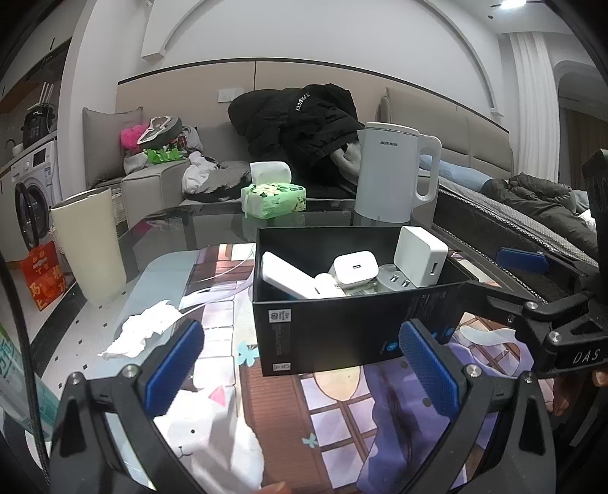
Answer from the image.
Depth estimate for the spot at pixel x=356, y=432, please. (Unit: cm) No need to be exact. 12 centimetres
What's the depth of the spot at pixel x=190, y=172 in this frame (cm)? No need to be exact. 101 centimetres
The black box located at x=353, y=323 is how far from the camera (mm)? 143 millimetres
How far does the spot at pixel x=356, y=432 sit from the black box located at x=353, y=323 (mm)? 77 millimetres
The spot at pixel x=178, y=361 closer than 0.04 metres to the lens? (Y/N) N
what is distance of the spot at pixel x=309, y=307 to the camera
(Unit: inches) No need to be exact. 5 inches
